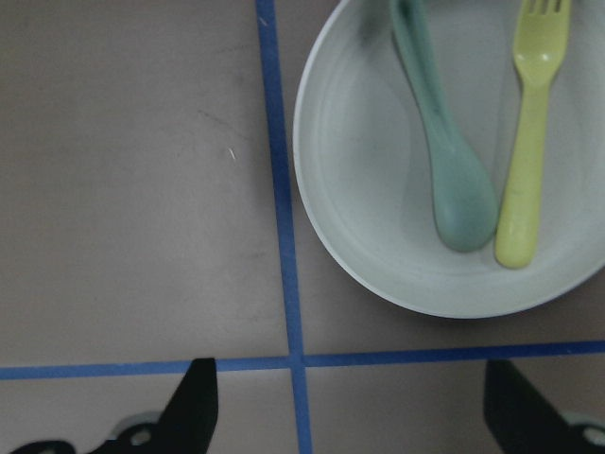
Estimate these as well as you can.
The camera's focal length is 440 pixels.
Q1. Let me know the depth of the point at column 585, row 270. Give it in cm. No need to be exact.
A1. 26 centimetres

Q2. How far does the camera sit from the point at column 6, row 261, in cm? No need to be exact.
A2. 28 centimetres

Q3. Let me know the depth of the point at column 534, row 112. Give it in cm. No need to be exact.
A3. 24 centimetres

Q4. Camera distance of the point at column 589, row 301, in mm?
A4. 289 millimetres

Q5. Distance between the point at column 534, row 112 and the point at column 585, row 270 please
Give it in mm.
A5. 99 millimetres

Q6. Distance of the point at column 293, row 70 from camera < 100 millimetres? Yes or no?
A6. no

